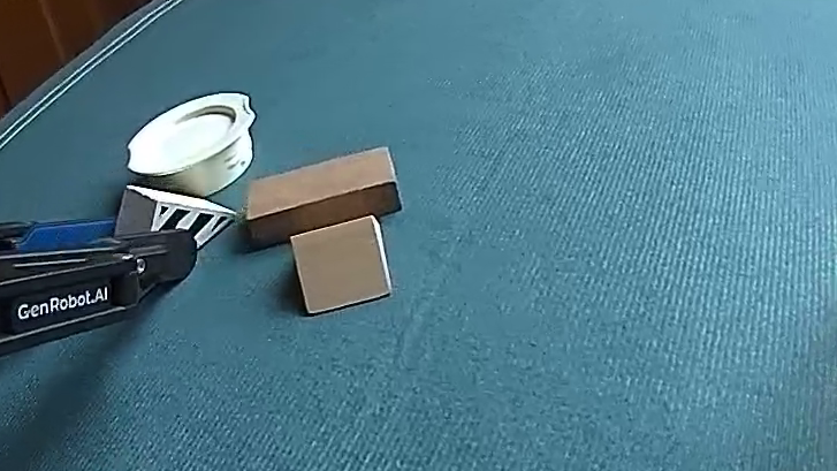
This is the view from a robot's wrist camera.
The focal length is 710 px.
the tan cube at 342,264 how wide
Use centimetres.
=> 3.0 cm.
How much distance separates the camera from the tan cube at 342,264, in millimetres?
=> 232 mm.
